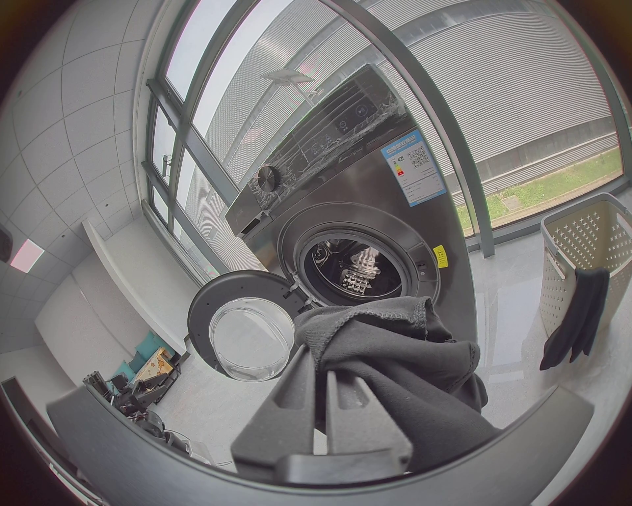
1. Work out how far the spot at pixel column 219, row 187 is from the spot at pixel column 182, row 217.
(A) 1.51 m
(B) 2.67 m
A
2. How far is the spot at pixel column 325, row 171 located from the spot at pixel column 363, row 113?
(A) 0.12 m
(B) 0.05 m
A
3. The spot at pixel column 182, row 217 and the spot at pixel column 363, row 113: which is further from the camera?
(A) the spot at pixel column 363, row 113
(B) the spot at pixel column 182, row 217
B
4. From where the camera sits, does the spot at pixel column 346, row 96 lie nearer than the spot at pixel column 221, row 371?
(A) Yes
(B) No
A
